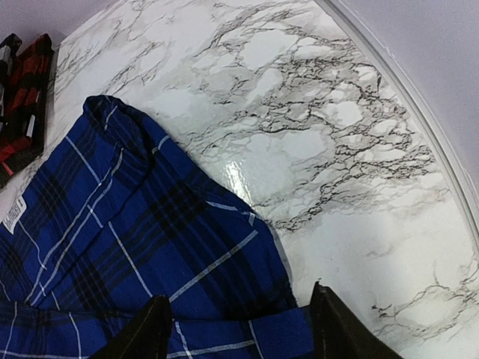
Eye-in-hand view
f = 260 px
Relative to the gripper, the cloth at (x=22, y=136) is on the left.
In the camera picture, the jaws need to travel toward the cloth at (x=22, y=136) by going up.
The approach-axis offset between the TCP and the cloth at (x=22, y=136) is 7.0 inches.
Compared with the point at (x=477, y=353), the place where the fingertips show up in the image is higher.
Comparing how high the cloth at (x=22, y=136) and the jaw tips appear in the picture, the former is higher.
